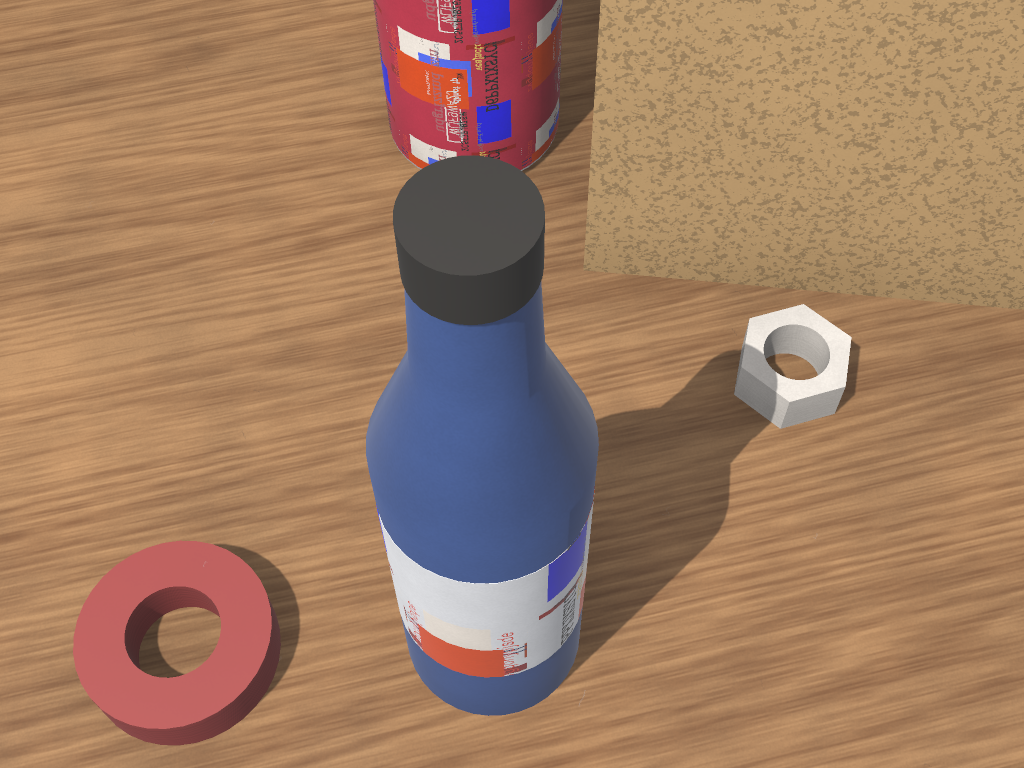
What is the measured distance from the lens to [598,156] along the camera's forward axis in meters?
0.475

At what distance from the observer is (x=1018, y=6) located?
0.395 meters

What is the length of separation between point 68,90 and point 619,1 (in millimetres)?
293

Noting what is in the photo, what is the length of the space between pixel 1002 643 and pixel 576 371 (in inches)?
7.15

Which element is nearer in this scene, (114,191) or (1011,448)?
(1011,448)

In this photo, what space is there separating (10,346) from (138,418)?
65 mm

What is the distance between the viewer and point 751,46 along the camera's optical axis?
0.421 metres

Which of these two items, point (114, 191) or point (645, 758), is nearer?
point (645, 758)

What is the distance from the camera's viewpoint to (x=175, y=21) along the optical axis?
61.1cm

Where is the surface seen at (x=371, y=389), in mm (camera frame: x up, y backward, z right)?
(-2, -507, -54)

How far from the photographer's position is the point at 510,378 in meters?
0.286

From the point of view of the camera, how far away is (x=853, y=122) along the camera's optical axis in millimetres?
445

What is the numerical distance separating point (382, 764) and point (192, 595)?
0.287 feet

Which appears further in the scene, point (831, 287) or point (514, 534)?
point (831, 287)

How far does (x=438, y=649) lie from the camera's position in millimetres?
397

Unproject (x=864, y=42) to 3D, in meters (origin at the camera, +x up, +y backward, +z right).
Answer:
(0.108, -0.414, 0.111)

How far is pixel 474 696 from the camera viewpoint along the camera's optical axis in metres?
0.424
